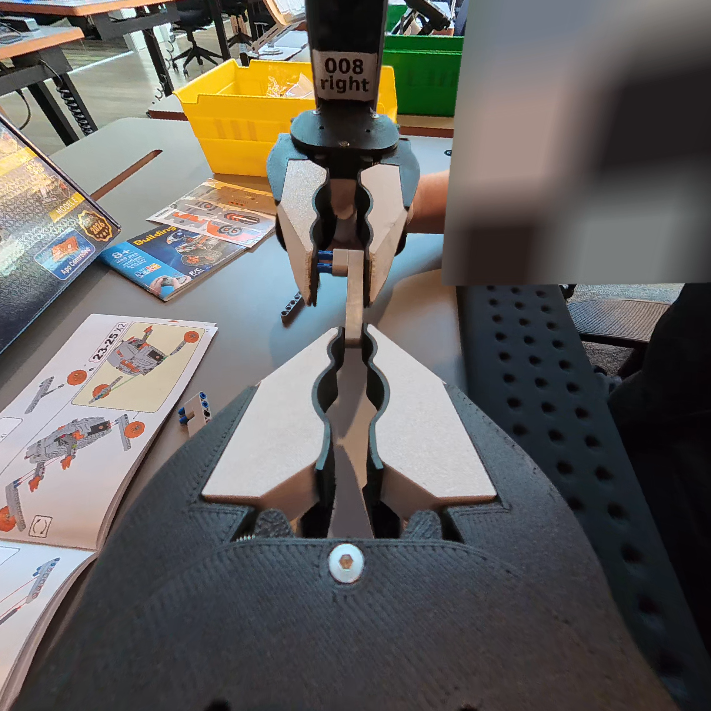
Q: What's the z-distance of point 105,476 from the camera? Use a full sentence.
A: Point 105,476 appears at a camera distance of 19.2 cm.
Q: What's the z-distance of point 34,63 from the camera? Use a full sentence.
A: Point 34,63 appears at a camera distance of 139.5 cm.
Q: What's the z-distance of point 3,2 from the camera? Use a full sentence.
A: Point 3,2 appears at a camera distance of 146.0 cm.
